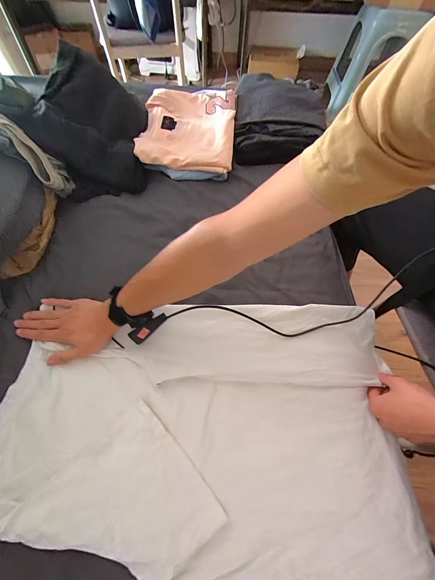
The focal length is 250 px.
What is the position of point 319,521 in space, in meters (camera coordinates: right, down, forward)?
(0.149, 0.338, 0.364)

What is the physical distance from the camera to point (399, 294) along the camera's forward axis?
529 millimetres

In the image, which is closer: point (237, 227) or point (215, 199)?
point (237, 227)

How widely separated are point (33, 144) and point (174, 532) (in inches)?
30.59

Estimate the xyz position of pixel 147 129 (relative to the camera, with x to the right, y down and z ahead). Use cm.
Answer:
(-20.8, -47.3, 73.6)

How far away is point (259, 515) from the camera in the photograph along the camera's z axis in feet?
1.21

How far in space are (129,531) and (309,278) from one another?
53.3 centimetres

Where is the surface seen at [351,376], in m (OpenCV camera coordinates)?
(0.249, 0.161, 0.462)

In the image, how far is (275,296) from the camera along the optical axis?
0.52 meters

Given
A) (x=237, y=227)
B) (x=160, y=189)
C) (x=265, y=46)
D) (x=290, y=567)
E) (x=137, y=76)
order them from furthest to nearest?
(x=137, y=76), (x=265, y=46), (x=160, y=189), (x=290, y=567), (x=237, y=227)

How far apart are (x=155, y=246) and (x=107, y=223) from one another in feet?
0.43

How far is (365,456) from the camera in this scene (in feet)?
1.31

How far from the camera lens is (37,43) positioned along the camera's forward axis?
1.71m

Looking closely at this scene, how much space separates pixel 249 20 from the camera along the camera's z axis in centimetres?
142.8

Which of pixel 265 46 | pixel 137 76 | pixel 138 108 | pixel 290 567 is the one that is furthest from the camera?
pixel 137 76

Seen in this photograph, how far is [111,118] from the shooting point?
669 millimetres

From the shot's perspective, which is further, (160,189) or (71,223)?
(160,189)

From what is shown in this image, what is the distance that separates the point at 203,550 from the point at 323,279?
1.678 ft

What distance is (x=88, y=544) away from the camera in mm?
334

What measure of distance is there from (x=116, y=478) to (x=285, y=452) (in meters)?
0.27

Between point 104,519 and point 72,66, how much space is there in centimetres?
95.9

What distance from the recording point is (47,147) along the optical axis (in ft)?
1.93
